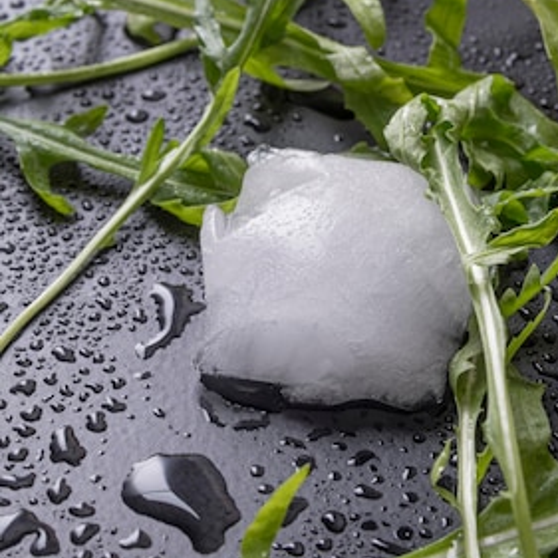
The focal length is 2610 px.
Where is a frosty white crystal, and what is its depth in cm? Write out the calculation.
Pixel: (332, 282)
Edge pixels: (205, 213), (455, 348)
Apparent size = √((455 - 205)² + (348 - 213)²) = 284 px
Physical size ≈ 3.1 cm
Depth = focal length × physical size / apparent size = 2610 × 3.1 / 284 = 28.5 cm
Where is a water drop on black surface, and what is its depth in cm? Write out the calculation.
Pixel: (183, 497)
Edge pixels: (134, 467), (233, 525)
Apparent size = √((233 - 134)² + (525 - 467)²) = 115 px
Physical size ≈ 1.2 cm
Depth = focal length × physical size / apparent size = 2610 × 1.2 / 115 = 27.2 cm
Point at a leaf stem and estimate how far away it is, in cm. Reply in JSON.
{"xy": [475, 545], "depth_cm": 25.7}
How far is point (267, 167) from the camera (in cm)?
29.4
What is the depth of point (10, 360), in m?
0.285
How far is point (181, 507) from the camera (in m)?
0.271
